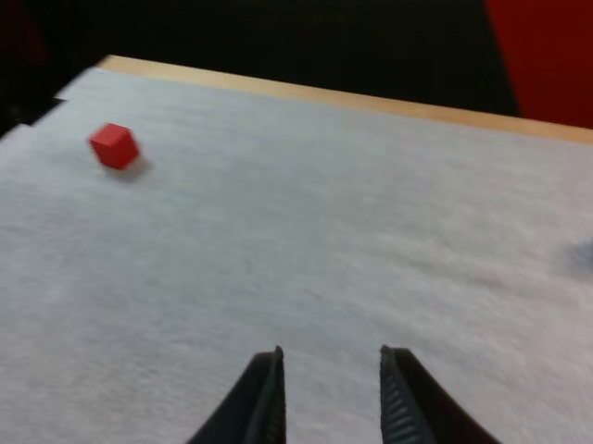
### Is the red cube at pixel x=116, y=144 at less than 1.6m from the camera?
Yes

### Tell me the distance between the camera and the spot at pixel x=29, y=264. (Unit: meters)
Around 0.621m

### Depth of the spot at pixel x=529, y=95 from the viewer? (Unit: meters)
Around 0.996m

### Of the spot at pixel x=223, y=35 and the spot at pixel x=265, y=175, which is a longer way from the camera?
The spot at pixel x=223, y=35

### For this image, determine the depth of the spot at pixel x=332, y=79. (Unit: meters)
Around 1.152m

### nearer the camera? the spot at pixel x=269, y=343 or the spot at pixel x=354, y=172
The spot at pixel x=269, y=343

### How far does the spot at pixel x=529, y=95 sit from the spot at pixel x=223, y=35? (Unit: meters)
Around 0.581m

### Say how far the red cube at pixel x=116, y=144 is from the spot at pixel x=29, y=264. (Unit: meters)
Around 0.180m

